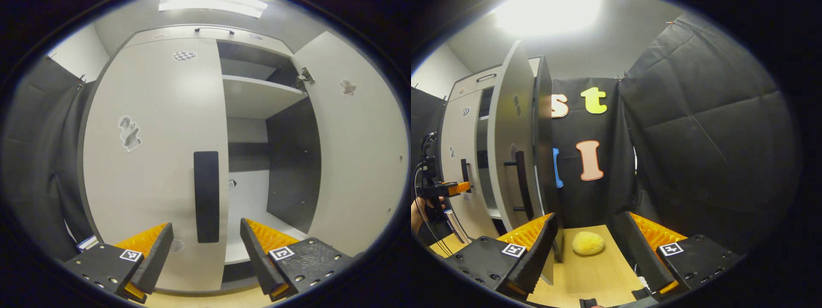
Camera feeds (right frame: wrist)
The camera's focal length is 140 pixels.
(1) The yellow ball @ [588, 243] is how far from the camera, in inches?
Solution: 18.5in.
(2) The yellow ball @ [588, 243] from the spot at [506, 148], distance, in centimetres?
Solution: 54.9cm.
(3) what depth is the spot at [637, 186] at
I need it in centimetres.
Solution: 92.8cm.
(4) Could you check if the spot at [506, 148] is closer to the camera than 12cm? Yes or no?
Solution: No.
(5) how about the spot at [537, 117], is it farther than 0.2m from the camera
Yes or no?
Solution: Yes.
